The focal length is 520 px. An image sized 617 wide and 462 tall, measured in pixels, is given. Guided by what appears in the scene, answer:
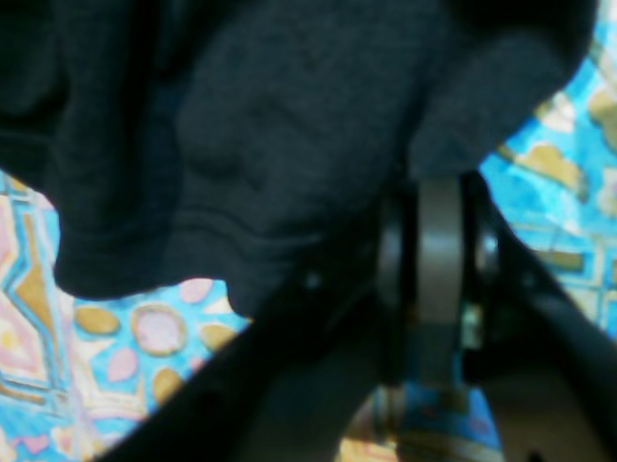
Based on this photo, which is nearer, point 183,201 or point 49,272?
point 183,201

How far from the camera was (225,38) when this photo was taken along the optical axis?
0.12m

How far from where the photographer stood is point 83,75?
13.5cm

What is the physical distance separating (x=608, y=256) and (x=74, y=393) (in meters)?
0.18

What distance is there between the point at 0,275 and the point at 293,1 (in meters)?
0.15

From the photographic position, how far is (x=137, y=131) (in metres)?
0.14

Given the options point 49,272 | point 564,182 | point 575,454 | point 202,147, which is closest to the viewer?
point 575,454

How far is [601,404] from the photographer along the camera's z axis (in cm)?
5.5

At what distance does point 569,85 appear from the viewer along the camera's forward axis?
0.296 ft

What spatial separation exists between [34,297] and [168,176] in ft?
0.27

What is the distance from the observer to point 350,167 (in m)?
0.11

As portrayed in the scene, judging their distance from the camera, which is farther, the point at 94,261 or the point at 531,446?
the point at 94,261

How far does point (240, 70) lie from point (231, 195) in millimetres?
29

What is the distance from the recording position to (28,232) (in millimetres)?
186

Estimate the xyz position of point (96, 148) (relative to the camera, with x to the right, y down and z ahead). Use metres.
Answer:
(-0.048, -0.020, 0.139)

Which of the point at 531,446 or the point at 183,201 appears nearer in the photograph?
the point at 531,446

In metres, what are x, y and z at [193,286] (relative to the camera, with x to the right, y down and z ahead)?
(-0.029, 0.015, 0.149)

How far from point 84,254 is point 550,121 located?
12.0 centimetres

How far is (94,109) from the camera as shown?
0.14m

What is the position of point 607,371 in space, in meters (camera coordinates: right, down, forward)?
(0.037, 0.018, 0.058)

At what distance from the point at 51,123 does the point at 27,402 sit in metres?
0.11

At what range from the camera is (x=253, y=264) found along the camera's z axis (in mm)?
128

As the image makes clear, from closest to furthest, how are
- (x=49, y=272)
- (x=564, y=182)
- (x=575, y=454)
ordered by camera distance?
(x=575, y=454), (x=564, y=182), (x=49, y=272)
